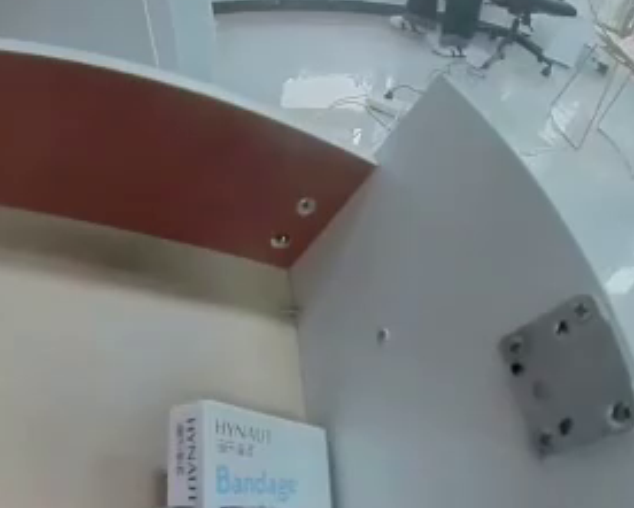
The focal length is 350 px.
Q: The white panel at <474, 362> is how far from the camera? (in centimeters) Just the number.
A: 12.2
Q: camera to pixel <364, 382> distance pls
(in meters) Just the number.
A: 0.161
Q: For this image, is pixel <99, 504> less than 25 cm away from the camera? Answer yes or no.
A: yes
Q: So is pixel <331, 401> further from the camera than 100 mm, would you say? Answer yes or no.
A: yes
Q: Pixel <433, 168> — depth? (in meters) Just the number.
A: 0.160
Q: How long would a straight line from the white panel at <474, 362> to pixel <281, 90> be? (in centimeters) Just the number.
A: 147.4
